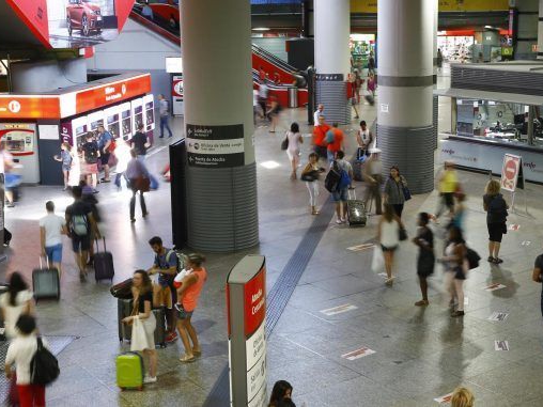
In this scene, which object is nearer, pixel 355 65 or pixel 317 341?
pixel 317 341

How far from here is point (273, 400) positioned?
8.17 meters

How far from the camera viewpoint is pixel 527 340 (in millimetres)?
12137

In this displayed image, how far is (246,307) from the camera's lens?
313 inches

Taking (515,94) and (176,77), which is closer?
(515,94)

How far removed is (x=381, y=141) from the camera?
21.9 meters

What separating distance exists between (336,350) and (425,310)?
2.14m

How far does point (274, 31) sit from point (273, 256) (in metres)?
35.9

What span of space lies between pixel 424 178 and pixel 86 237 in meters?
9.38

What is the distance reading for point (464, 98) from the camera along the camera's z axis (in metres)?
23.4

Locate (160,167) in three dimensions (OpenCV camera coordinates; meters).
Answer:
(-3.06, -1.00, 25.24)

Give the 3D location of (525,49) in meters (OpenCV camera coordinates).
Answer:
(12.23, -7.42, 44.52)

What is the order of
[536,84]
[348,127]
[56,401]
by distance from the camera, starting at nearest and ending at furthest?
[56,401] → [536,84] → [348,127]

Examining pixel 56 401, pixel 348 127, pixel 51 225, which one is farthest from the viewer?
pixel 348 127

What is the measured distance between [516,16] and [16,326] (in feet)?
130

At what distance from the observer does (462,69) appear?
23.6 metres

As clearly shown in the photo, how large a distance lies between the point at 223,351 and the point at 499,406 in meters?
3.60

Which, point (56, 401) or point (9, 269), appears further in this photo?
point (9, 269)

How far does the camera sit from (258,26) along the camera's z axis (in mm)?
49966

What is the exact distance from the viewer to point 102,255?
14887 mm

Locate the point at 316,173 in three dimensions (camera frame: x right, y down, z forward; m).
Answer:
(0.95, -0.63, 19.22)

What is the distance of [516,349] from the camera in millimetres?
11803

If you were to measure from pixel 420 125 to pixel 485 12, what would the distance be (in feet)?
96.5
